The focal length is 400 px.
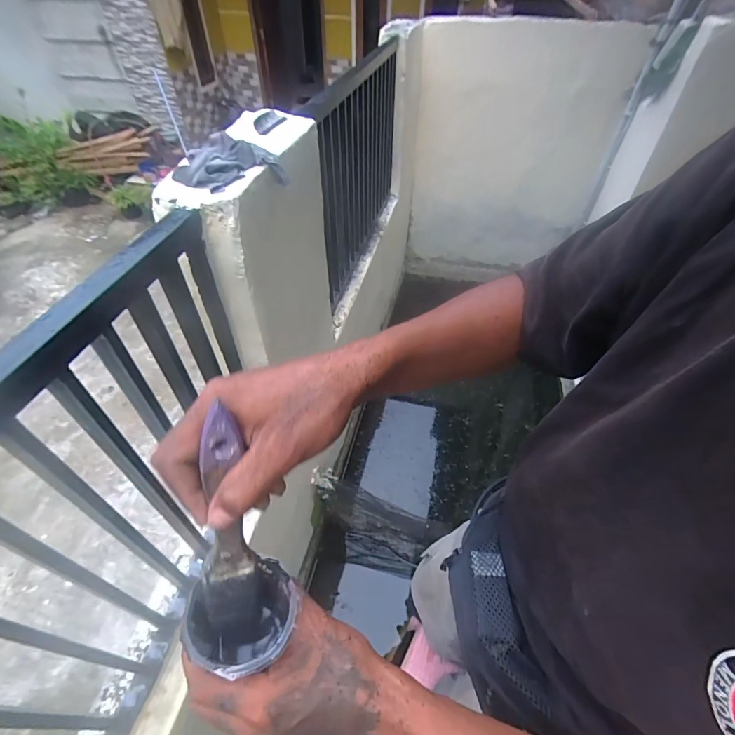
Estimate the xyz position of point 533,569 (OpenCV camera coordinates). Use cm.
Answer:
(14.6, 17.8, 34.9)

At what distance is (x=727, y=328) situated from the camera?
0.199 m

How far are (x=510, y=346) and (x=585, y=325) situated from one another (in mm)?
71

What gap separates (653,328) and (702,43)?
1.839 m

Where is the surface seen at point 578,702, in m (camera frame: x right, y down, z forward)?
(0.158, 0.252, 0.298)

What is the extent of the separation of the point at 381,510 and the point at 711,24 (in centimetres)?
201.3

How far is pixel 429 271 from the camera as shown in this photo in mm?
2725

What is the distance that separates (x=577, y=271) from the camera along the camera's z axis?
12.58 inches

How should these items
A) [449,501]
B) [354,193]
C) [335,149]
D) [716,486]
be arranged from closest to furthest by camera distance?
1. [716,486]
2. [335,149]
3. [354,193]
4. [449,501]

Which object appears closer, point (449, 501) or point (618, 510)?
point (618, 510)

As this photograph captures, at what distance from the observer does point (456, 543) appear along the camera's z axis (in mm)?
726

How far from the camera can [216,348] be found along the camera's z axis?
2.433 feet

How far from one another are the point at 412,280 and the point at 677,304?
257.8 centimetres

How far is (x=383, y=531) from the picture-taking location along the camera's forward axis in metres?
1.589

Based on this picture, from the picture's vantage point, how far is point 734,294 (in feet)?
0.666

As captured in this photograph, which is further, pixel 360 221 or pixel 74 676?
pixel 74 676

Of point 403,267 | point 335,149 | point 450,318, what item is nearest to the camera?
point 450,318

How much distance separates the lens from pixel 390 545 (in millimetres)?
1600

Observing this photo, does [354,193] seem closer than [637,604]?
No

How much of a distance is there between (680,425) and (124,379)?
1.822ft

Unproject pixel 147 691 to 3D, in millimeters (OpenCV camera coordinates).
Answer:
(-358, 528, 646)

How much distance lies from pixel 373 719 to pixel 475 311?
0.306m

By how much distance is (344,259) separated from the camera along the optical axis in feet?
5.067
